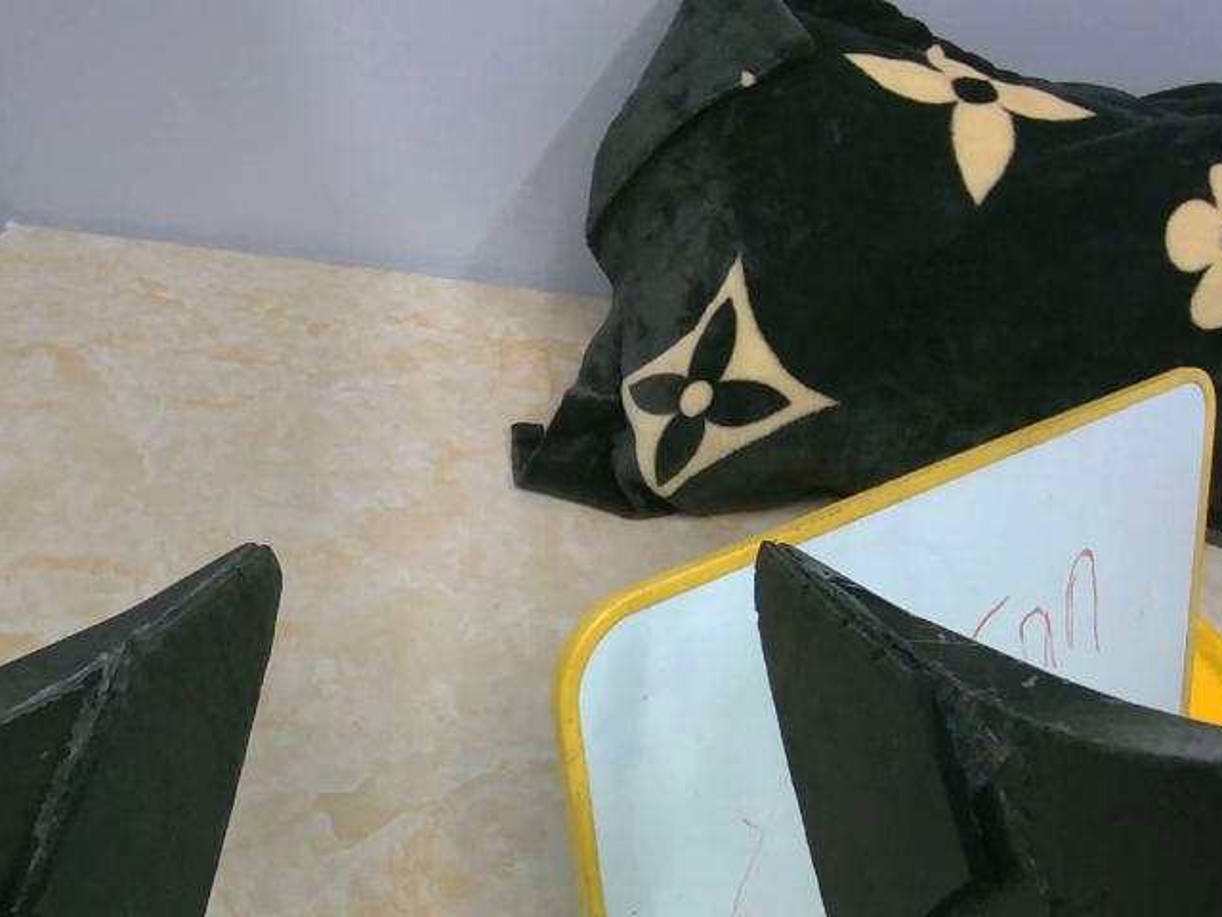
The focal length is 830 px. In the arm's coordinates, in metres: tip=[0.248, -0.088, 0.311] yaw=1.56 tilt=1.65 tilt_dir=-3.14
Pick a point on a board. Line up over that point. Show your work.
Board: at (1033, 543)
Going straight down, the gripper lands: below the picture
Offset right in the picture ≈ 0.213 m
Offset up in the picture ≈ 0.102 m
Picture right, in the arm's axes = (cos(yaw), sin(yaw)) = (cos(1.56), sin(1.56)) = (0.011, 1.000)
Picture up, in the arm's axes = (-sin(yaw), cos(yaw)) = (-1.000, 0.011)
Move = offset right × picture right + offset up × picture up = 0.213 × (0.011, 1.000) + 0.102 × (-1.000, 0.011) = (-0.100, 0.214) m
Goal = tip + move = (0.248, -0.088) + (-0.100, 0.214) = (0.148, 0.126) m
Length of the move = √((-0.100)² + 0.214²) = 0.236 m
Lined up before the move (within 0.02 m)? 0.236 ≥ 0.02, so no
